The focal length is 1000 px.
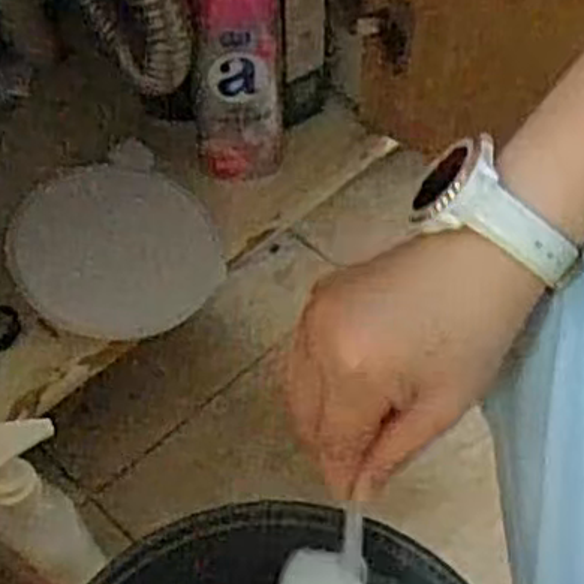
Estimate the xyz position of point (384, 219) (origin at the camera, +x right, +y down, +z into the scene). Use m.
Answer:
(0.082, -0.064, 0.924)

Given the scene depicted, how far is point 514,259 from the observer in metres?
0.370

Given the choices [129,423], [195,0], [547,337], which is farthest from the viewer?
[129,423]

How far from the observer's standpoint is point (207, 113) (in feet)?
2.327

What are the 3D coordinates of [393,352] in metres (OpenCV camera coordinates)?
(0.036, 0.022, 0.359)

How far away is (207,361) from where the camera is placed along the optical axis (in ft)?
2.705

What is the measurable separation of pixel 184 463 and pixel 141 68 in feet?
0.996

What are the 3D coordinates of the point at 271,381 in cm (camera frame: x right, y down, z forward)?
(-1.7, 7.4, 81.9)

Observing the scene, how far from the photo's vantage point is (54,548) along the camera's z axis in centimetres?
60.2

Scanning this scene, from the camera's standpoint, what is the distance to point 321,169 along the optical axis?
0.763 metres

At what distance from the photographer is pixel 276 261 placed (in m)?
0.877

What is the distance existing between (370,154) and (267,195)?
86 mm

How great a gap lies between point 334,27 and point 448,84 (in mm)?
100

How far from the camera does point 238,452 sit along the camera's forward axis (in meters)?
0.788

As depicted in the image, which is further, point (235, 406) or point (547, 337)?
point (235, 406)

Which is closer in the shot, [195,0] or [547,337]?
[547,337]

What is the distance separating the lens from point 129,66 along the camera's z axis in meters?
0.676

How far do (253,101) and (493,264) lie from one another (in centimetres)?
37.1

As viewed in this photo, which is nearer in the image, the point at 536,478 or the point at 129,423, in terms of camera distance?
the point at 536,478

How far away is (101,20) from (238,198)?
0.530 feet

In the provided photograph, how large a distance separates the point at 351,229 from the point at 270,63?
0.816ft

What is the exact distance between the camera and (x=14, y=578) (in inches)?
27.94

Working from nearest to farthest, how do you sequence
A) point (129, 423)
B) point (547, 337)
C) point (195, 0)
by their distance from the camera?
point (547, 337), point (195, 0), point (129, 423)
